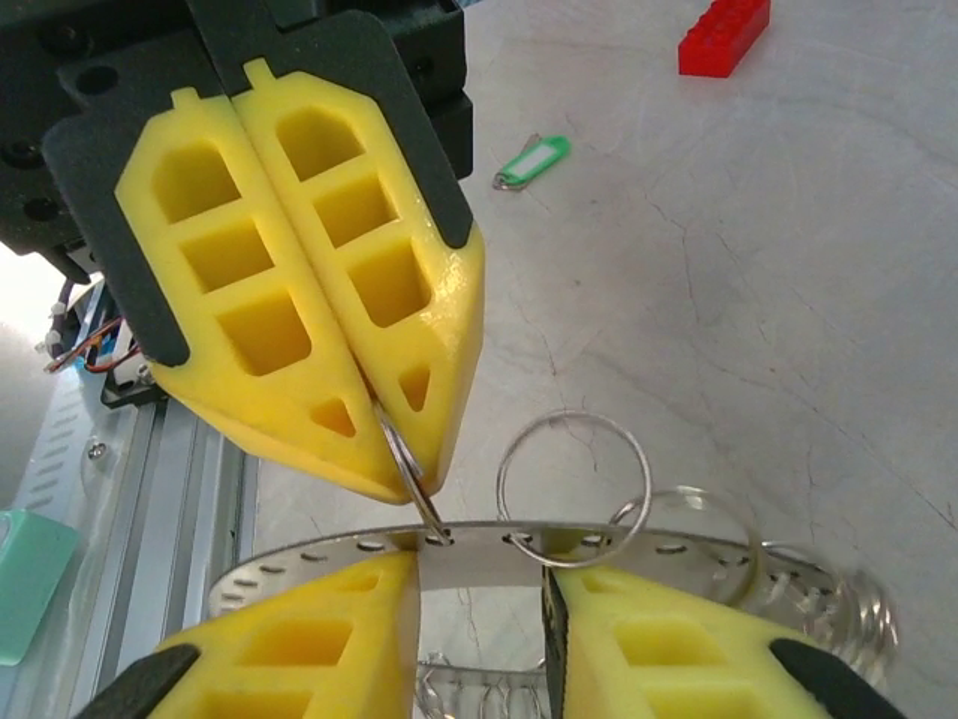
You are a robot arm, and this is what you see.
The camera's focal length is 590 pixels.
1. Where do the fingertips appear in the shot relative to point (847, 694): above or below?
Above
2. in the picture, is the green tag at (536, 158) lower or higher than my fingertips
Higher
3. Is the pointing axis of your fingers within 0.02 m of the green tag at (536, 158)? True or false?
False
